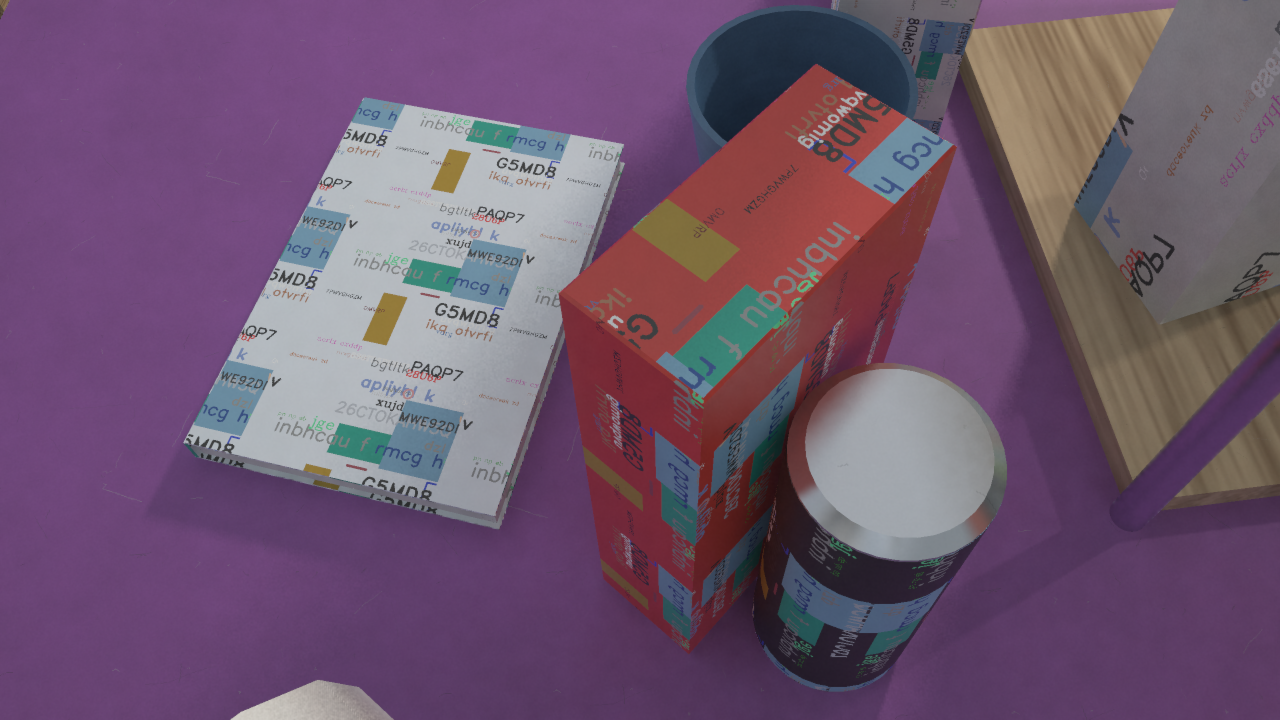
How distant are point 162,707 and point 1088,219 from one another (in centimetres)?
39.4

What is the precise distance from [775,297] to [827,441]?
52 mm

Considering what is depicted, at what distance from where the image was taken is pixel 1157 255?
0.403 m

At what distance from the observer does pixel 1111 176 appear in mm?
416

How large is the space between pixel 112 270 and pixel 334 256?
0.100 meters

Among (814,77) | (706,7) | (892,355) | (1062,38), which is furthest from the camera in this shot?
(706,7)

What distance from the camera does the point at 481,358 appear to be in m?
0.414

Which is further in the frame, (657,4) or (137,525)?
(657,4)

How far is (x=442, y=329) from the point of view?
42.1 centimetres

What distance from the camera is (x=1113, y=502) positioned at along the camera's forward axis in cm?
39.0

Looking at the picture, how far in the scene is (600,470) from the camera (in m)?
0.292

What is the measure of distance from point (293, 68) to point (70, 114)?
0.104m

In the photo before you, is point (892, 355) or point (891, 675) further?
point (892, 355)

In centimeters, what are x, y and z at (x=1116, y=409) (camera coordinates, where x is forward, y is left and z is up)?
(39.8, -17.7, -1.8)

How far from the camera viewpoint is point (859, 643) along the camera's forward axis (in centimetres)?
30.7

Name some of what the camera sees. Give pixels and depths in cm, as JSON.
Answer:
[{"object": "book", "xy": [415, 313], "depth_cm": 42.6}, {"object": "can", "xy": [872, 520], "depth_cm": 24.9}]

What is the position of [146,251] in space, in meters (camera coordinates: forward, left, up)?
(0.461, 0.212, 0.047)

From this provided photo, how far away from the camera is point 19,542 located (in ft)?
1.294
